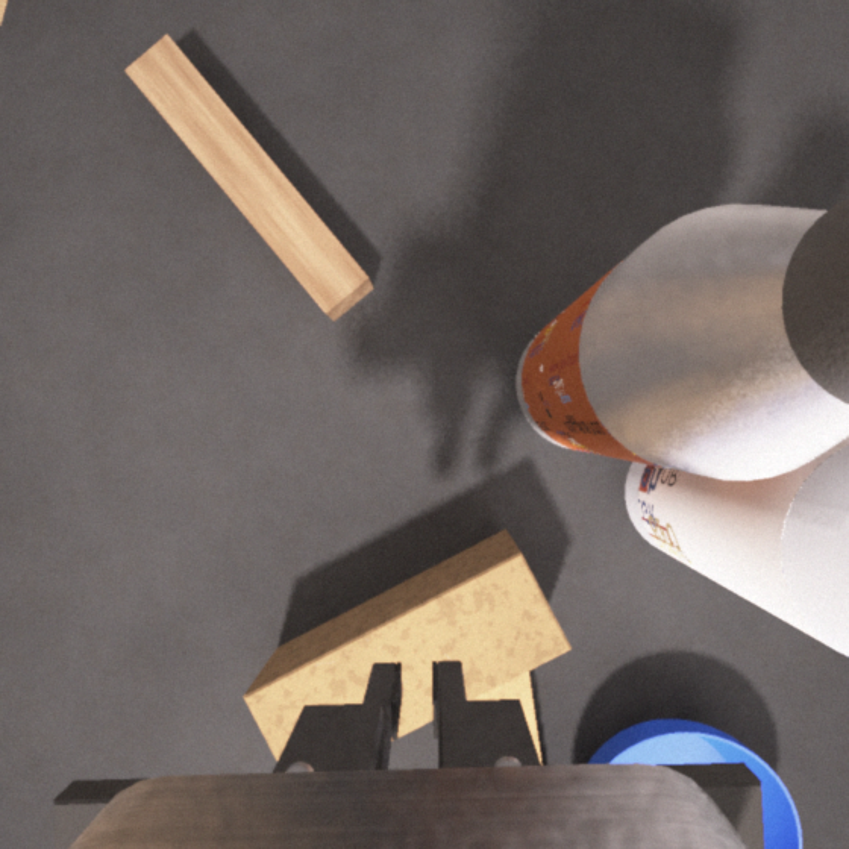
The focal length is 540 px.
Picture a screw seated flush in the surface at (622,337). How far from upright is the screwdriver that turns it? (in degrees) 66
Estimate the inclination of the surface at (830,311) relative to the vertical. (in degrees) 0
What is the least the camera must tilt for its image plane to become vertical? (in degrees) 89
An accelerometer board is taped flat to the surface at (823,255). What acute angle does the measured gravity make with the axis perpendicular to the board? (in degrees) 90
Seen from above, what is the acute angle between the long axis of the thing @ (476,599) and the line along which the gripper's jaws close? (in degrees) 26
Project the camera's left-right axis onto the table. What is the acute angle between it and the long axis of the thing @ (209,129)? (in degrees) 50
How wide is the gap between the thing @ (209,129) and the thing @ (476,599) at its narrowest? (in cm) 10.9
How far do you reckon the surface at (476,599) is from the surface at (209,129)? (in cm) 20.1
